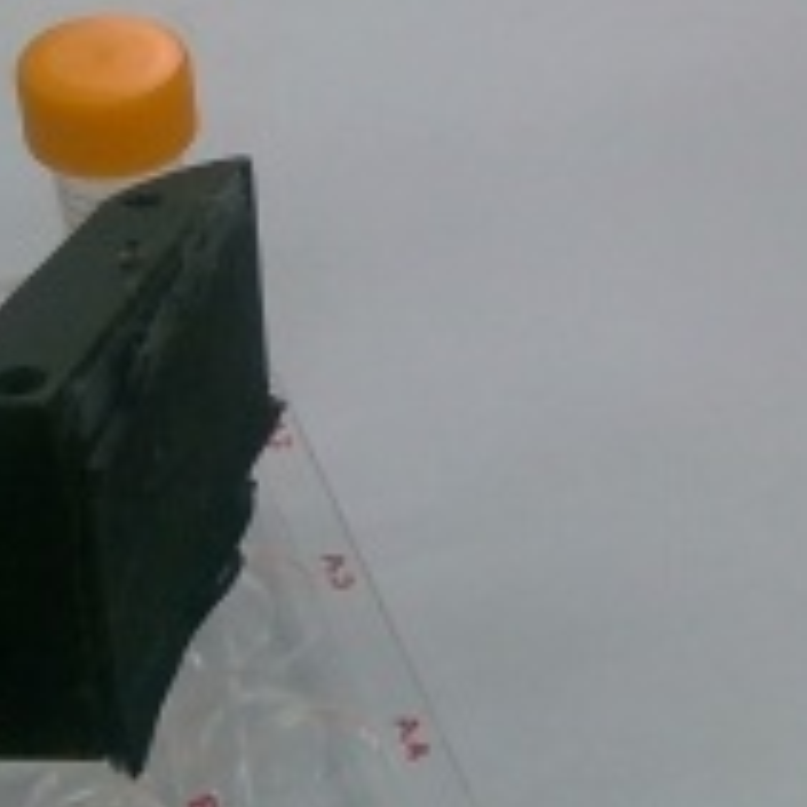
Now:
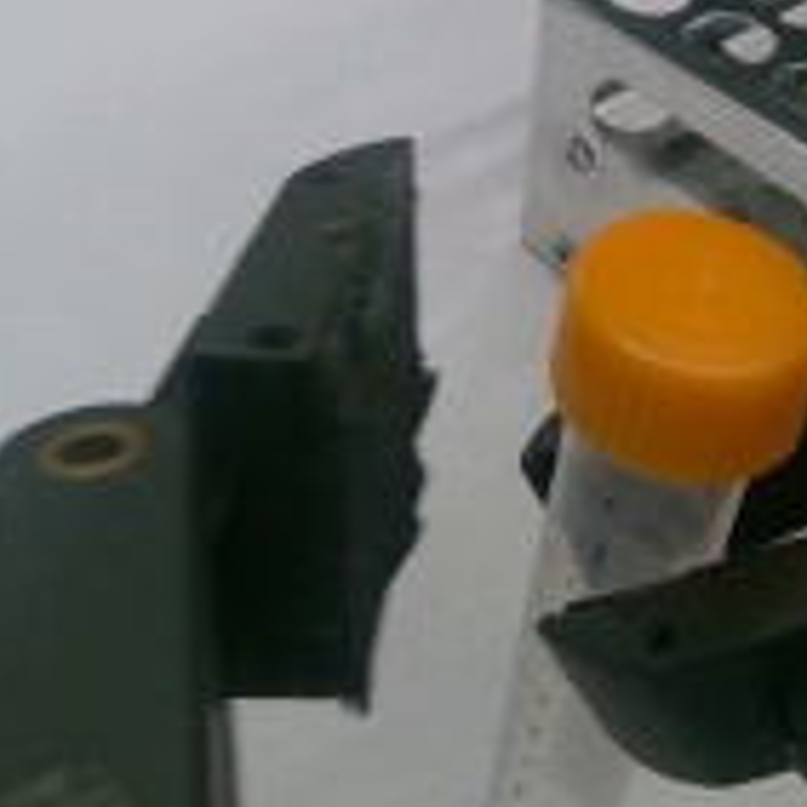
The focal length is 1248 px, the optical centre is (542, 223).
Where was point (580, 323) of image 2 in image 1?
moved
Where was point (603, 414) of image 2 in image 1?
moved
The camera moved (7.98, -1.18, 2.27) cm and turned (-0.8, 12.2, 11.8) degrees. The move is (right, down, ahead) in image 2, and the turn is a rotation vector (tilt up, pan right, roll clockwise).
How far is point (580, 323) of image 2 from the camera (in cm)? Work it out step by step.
Same point in image 1: it moved, so can't triangulate
Estimated depth ~ 9.5 cm
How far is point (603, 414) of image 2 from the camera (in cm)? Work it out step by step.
Same point in image 1: it moved, so can't triangulate
Estimated depth ~ 9.4 cm
